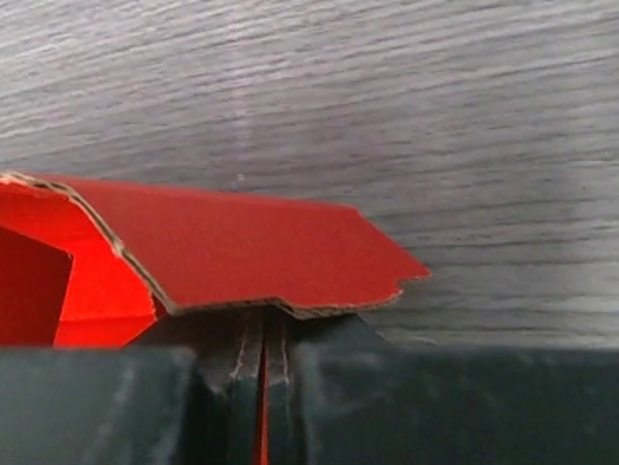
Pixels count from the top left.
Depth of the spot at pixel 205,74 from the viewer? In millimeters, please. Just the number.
159
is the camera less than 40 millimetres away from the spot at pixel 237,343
no
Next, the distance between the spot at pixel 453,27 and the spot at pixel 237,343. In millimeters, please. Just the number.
82
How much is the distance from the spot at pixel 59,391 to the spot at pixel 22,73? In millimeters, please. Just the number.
182
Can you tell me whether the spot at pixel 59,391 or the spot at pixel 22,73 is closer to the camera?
spot at pixel 59,391
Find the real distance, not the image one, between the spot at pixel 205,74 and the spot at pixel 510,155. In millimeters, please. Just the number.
76
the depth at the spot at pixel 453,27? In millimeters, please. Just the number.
131
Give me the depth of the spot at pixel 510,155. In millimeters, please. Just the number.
129
